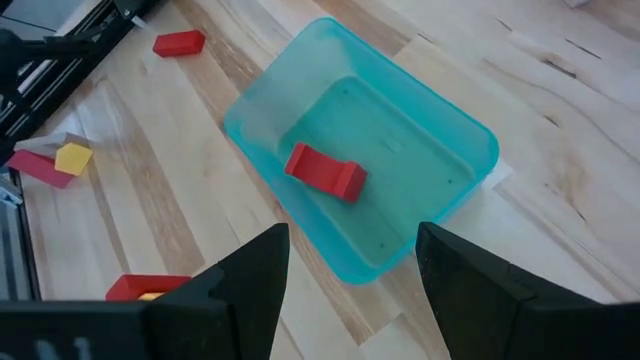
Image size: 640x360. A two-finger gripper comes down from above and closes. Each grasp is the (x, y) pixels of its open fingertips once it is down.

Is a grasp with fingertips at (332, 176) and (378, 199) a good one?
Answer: Yes

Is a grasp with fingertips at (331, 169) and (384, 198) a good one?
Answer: Yes

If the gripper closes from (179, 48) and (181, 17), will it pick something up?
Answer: No

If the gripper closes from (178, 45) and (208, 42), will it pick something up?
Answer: No

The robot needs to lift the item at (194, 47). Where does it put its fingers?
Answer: [[164, 67], [194, 26]]

